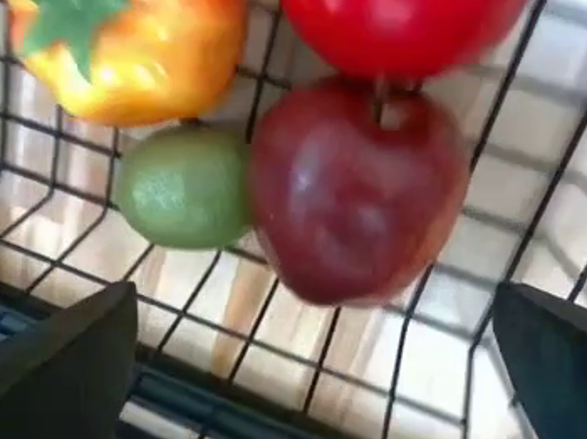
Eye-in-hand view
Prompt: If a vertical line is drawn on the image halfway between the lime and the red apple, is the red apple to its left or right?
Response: right

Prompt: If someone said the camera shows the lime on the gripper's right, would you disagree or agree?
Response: disagree

